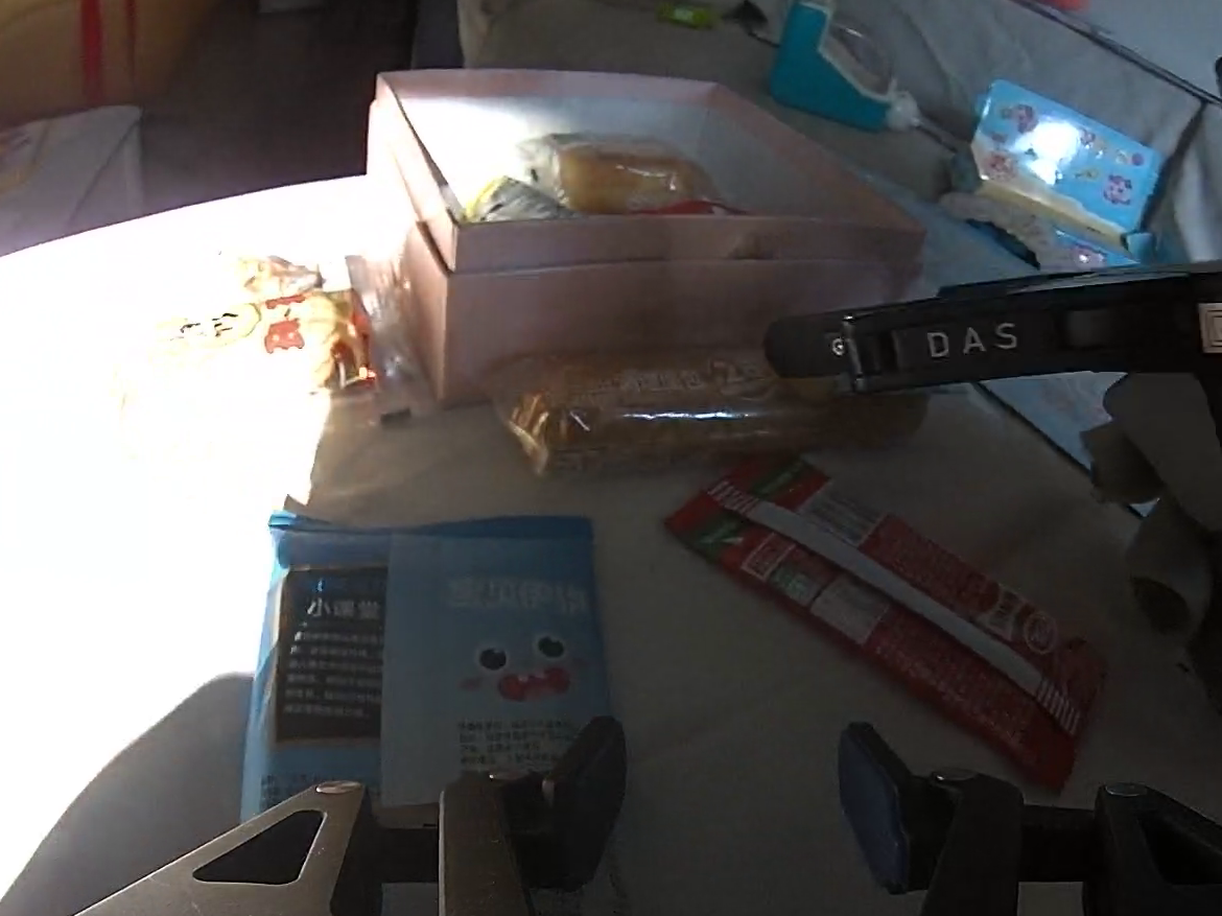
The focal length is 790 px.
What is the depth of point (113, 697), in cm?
14.2
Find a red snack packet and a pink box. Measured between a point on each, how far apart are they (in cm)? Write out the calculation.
Red snack packet: at (981, 652), depth ≈ 22.2 cm
Pink box: at (452, 128), depth ≈ 33.7 cm
Offset across the image ≈ 32.4 cm
Depth offset = 33.7 - 22.2 = 11.5 cm
Total distance = sqrt(offset across the image^2 + depth offset^2) = sqrt(32.4^2 + 11.5^2) = 34.4 cm
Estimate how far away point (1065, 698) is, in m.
0.221
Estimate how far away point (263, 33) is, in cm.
226.0
